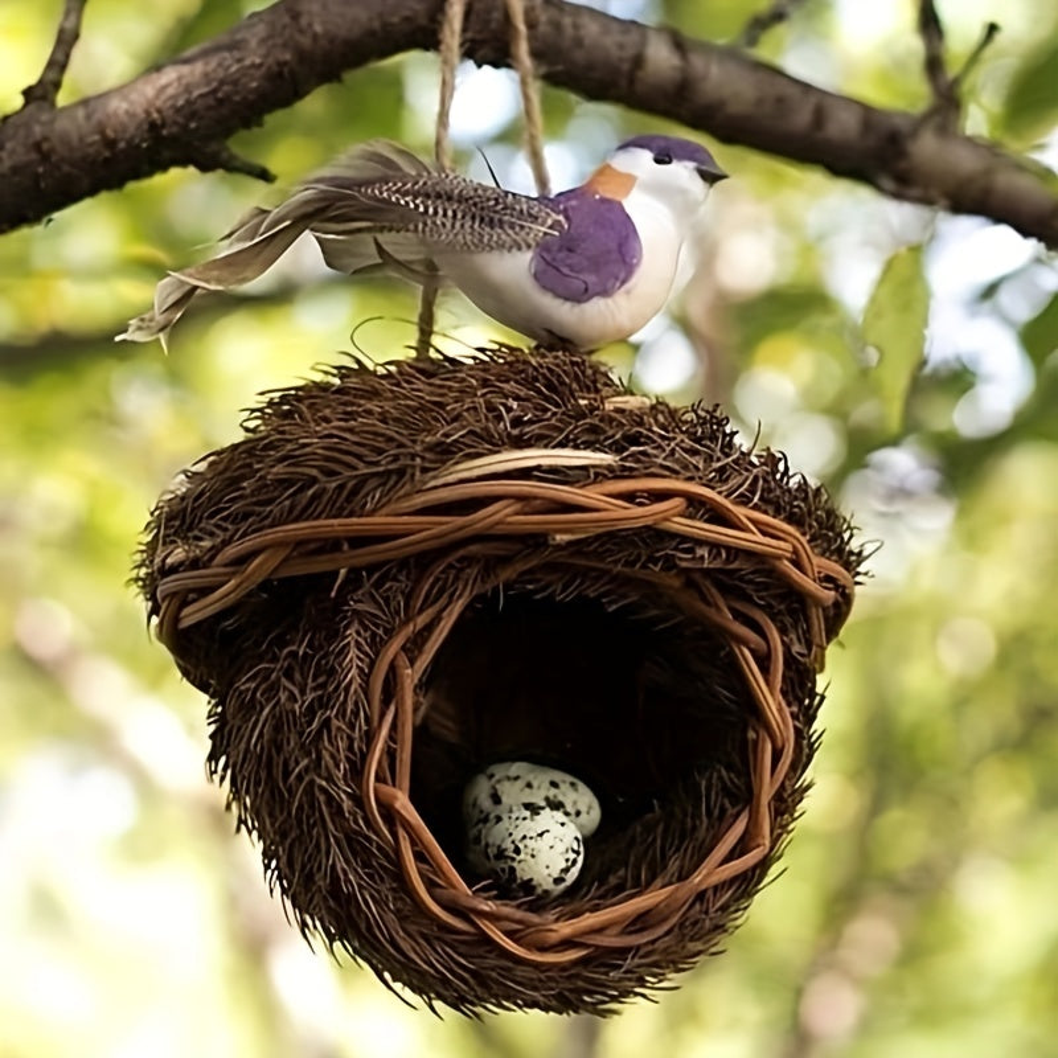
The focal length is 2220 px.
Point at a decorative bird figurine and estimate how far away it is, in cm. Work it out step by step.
Position in the image: (483, 236)
Edges: (160, 283), (689, 230)
Apparent size = √((689 - 160)² + (283 - 230)²) = 532 px
Physical size ≈ 13.2 cm
Distance = focal length · physical size / apparent size = 2220 · 13.2 / 532 = 55.1 cm
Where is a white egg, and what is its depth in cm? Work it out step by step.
Position in the image: (530, 794)
Edges: (467, 786), (598, 802)
Apparent size = √((598 - 467)² + (802 - 786)²) = 132 px
Physical size ≈ 3.5 cm
Distance = focal length · physical size / apparent size = 2220 · 3.5 / 132 = 58.9 cm
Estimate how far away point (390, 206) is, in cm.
53.3
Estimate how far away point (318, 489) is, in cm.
50.9
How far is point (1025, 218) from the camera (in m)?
0.735
